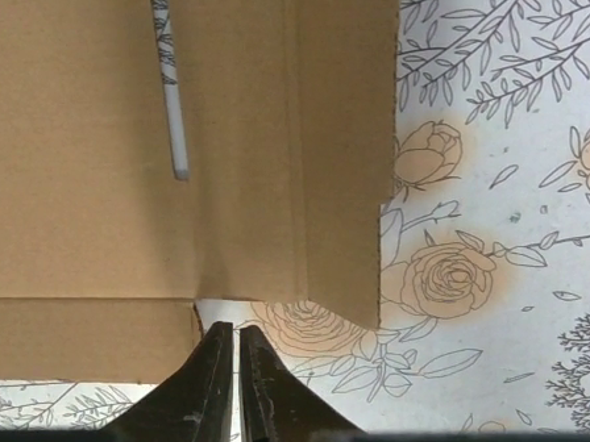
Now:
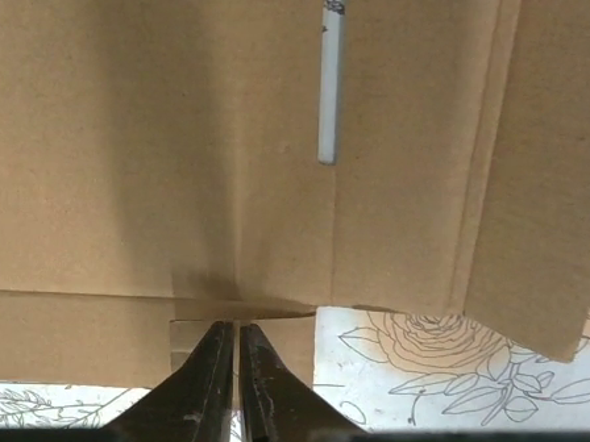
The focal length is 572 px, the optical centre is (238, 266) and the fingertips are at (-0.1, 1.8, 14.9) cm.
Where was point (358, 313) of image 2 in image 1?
[240, 306]
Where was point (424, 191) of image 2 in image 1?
[259, 196]
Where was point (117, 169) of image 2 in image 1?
[23, 191]
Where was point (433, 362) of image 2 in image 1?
[315, 347]
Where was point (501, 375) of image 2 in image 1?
[373, 355]
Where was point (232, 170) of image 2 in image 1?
[110, 188]
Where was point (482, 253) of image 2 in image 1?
[311, 245]
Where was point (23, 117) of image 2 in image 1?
out of view
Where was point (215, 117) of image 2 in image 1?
[90, 146]
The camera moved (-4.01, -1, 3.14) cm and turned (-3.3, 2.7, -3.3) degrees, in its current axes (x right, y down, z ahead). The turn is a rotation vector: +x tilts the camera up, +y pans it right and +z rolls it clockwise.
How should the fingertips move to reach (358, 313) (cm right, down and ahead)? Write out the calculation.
Match in image 1: (240, 306)
Lens distortion: small
Corrected for the turn = (240, 306) rotated by (3.3, -2.7, 3.3) degrees = (212, 272)
Disparity in x = 212 − 358 = -146 px
Pixels from centre = 212 − 238 = -26 px
Depth = (focal length × move right − pixels from centre × move ahead) / disparity = (572 × (-4.01) − (-26) × 3.14) / (-146) = (-2293.72 − (-81.64)) / (-146) = -2212.08 / (-146) = 15.2 cm
Right of the camera = (x − centre x) × depth / focal length = (358 − 238) × 15.2 / 572 = 3.2 cm
Down from the camera = (y − centre y) × depth / focal length = (313 − 266) × 15.2 / 572 = 1.2 cm
Offset = (right, down, depth) − fingertips = (3.2, 1.2, 15.2) − (-0.1, 1.8, 14.9) = (3.3, -0.6, 0.3) cm
Between the fingers? maybe
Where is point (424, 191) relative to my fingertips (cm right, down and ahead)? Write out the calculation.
Match in image 1: (259, 196)
Lens distortion: small
Corrected for the turn = (259, 196) rotated by (3.3, -2.7, 3.3) degrees = (237, 163)
Disparity in x = 237 − 424 = -187 px
Pixels from centre = 237 − 238 = -1 px
Depth = (focal length × move right − pixels from centre × move ahead) / disparity = (572 × (-4.01) − (-1) × 3.14) / (-187) = (-2293.72 − (-3.14)) / (-187) = -2290.58 / (-187) = 12.2 cm
Right of the camera = (x − centre x) × depth / focal length = (424 − 238) × 12.2 / 572 = 4.0 cm
Down from the camera = (y − centre y) × depth / focal length = (191 − 266) × 12.2 / 572 = -1.6 cm
Offset = (right, down, depth) − fingertips = (4.0, -1.6, 12.2) − (-0.1, 1.8, 14.9) = (4.1, -3.4, -2.7) cm
Between the fingers? no
